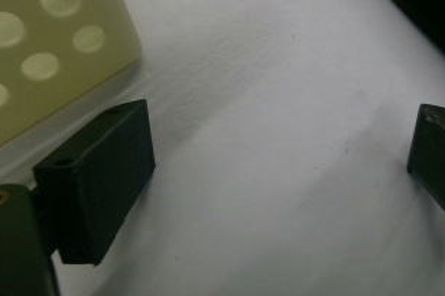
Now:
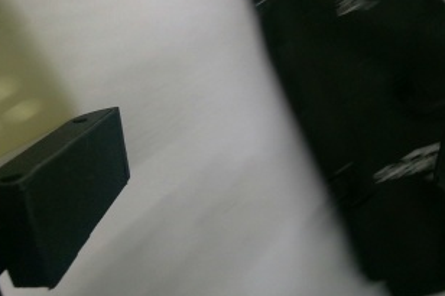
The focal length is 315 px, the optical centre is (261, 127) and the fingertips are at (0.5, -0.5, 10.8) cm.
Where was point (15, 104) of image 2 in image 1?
[79, 28]
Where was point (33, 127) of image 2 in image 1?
[99, 65]
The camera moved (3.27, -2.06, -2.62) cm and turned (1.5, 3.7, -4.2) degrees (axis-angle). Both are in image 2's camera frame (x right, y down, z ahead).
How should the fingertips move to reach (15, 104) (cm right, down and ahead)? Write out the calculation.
In image 1: (79, 28)
Lens distortion: small
Corrected for the turn = (79, 28) rotated by (-1.5, -3.7, 4.2) degrees = (60, 19)
Shift in y = 19 - 104 = -85 px
Pixels from centre = 19 - 127 = -108 px
Depth = (focal length · move down - pixels from centre · move ahead) / shift = (315 · (-2.06) - (-108) · (-2.62)) / (-85) = (-648.9 - 282.96) / (-85) = -931.86 / (-85) = 11.0 cm
Right of the camera = (x - centre x) · depth / focal length = (15 - 261) · 11.0 / 315 = -8.6 cm
Down from the camera = (y - centre y) · depth / focal length = (104 - 127) · 11.0 / 315 = -0.8 cm
From the fingertips = (right, down, depth) - fingertips = (-8.6, -0.8, 11.0) - (0.5, -0.5, 10.8) = (-9.1, -0.3, 0.2) cm
Would closing now pinch that exact spot? no
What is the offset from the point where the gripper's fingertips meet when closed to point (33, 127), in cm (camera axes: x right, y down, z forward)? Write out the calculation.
In image 1: (99, 65)
Lens distortion: small
Corrected for the turn = (99, 65) rotated by (-1.5, -3.7, 4.2) degrees = (78, 59)
Shift in y = 59 - 127 = -68 px
Pixels from centre = 59 - 127 = -68 px
Depth = (focal length · move down - pixels from centre · move ahead) / shift = (315 · (-2.06) - (-68) · (-2.62)) / (-68) = (-648.9 - 178.16) / (-68) = -827.06 / (-68) = 12.2 cm
Right of the camera = (x - centre x) · depth / focal length = (33 - 261) · 12.2 / 315 = -8.8 cm
Down from the camera = (y - centre y) · depth / focal length = (127 - 127) · 12.2 / 315 = 0.0 cm
From the fingertips = (right, down, depth) - fingertips = (-8.8, 0.0, 12.2) - (0.5, -0.5, 10.8) = (-9.3, 0.5, 1.4) cm
Would closing now pinch that exact spot? no
